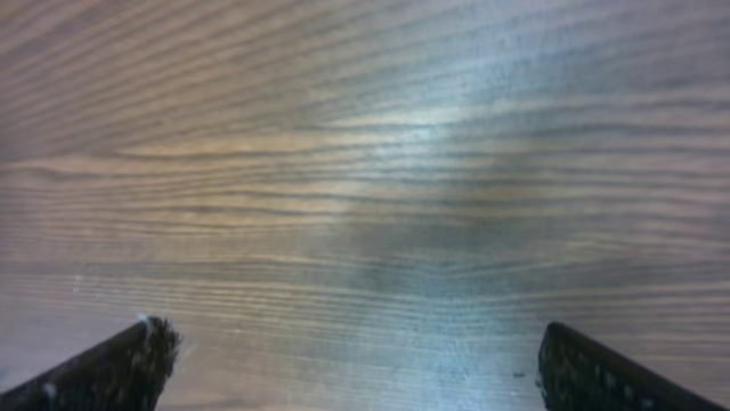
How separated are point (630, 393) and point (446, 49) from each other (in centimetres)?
14.4

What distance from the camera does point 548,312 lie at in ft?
0.565

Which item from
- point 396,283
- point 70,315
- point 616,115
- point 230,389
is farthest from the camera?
point 70,315

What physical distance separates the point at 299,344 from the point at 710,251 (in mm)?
200

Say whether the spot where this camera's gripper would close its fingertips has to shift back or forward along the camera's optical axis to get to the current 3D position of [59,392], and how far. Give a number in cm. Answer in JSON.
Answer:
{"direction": "back", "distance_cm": 3.4}

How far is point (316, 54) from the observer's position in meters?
0.183

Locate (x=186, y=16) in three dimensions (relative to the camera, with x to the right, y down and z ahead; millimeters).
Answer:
(-96, -102, 200)

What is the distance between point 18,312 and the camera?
0.284 m

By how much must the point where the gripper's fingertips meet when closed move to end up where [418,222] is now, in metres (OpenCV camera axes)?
(0.028, -0.026, 0.088)

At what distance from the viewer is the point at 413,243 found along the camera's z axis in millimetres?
185

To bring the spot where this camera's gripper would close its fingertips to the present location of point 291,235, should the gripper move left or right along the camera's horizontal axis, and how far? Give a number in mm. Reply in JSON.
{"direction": "left", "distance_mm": 39}

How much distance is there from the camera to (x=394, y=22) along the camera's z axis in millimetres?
170

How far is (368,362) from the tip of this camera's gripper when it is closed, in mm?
121

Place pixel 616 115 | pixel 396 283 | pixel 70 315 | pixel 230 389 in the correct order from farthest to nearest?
pixel 70 315 > pixel 230 389 > pixel 396 283 > pixel 616 115

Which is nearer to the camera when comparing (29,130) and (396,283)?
(396,283)

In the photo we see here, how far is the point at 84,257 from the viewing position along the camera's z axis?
25.4 centimetres

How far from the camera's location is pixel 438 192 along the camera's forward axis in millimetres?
177

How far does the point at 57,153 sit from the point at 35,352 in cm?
16.4

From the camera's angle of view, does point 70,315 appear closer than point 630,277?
No

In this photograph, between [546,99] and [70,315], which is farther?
[70,315]

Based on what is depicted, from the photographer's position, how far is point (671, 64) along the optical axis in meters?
0.143

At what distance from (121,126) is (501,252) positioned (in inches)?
9.07

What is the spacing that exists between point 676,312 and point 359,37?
0.610 feet

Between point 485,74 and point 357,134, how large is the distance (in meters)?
0.064

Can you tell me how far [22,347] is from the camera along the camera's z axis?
0.291 meters

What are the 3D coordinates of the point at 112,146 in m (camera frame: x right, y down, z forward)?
(-0.157, -0.036, 0.230)

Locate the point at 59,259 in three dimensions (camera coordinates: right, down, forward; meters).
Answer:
(-0.216, 0.040, 0.262)
